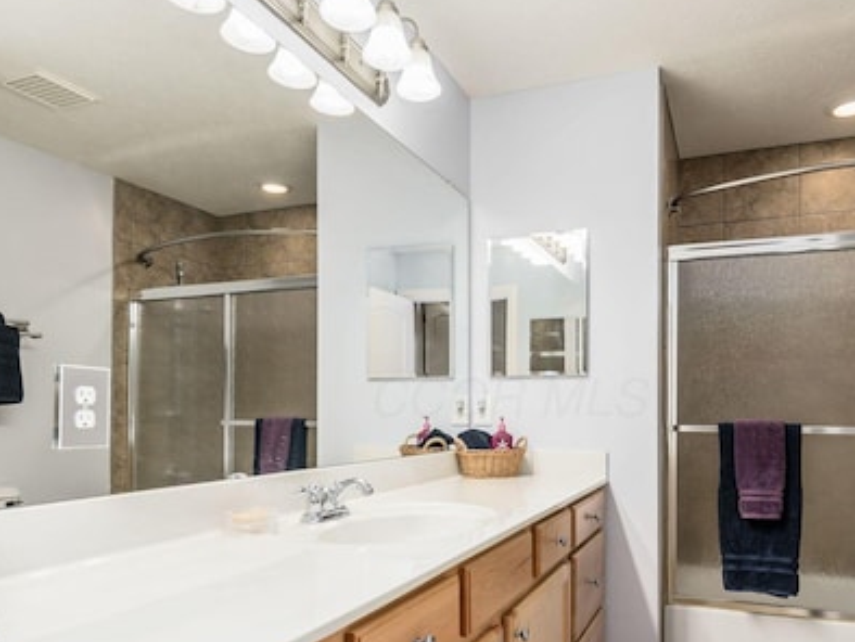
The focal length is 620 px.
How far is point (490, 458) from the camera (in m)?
2.275
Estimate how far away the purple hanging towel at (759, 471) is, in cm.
239.5
